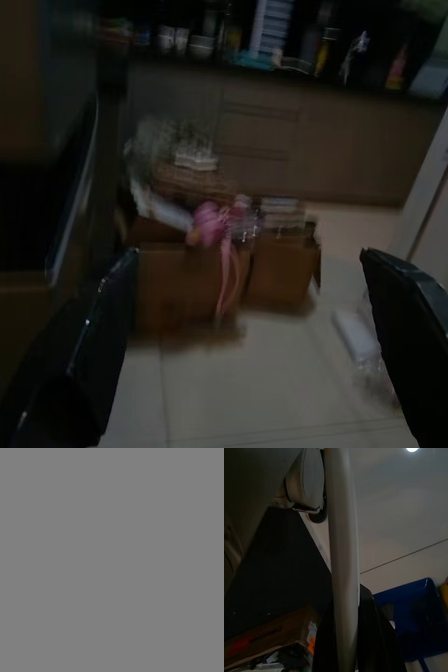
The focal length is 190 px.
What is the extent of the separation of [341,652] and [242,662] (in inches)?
29.70

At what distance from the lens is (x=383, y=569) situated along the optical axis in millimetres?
711

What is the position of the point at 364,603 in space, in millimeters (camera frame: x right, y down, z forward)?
(11, 17, 76)

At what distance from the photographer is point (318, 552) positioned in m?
0.67

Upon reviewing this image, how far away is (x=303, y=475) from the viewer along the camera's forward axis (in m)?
0.23

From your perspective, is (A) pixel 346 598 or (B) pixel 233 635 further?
(B) pixel 233 635

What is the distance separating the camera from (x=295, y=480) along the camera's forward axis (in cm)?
22.7

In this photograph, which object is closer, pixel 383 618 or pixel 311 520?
pixel 383 618

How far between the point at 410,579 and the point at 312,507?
1.795 feet

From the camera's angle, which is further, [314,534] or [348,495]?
[314,534]

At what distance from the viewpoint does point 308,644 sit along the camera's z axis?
0.61m

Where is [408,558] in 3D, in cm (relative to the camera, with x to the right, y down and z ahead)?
(26.6, -0.5, 69.1)

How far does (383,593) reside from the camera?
751 millimetres

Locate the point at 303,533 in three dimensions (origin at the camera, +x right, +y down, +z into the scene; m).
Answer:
(-0.110, -0.088, 0.636)

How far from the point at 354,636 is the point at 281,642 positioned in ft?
2.10

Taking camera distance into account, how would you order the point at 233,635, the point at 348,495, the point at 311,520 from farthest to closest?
the point at 233,635
the point at 311,520
the point at 348,495

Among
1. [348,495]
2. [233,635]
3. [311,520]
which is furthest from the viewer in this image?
[233,635]

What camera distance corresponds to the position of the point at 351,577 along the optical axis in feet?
0.20

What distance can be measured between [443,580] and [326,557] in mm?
456

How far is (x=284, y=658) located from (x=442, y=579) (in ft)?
2.15

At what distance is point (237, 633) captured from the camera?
33.33 inches

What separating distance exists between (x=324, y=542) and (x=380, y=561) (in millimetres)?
220

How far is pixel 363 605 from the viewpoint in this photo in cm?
7.5
